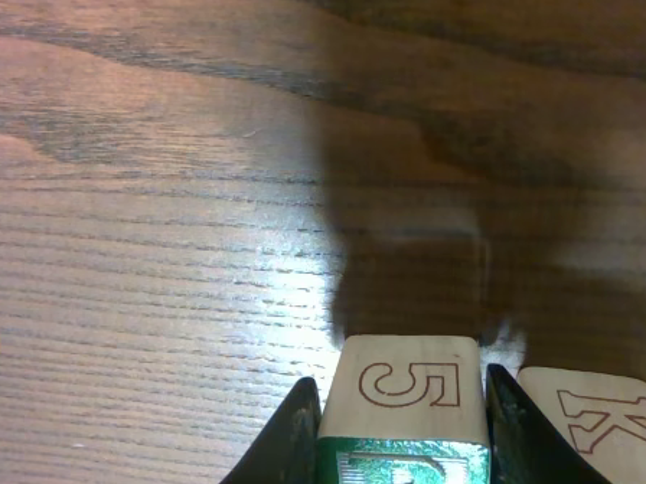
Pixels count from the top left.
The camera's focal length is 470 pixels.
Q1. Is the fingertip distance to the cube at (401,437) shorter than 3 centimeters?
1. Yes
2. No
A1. 1.

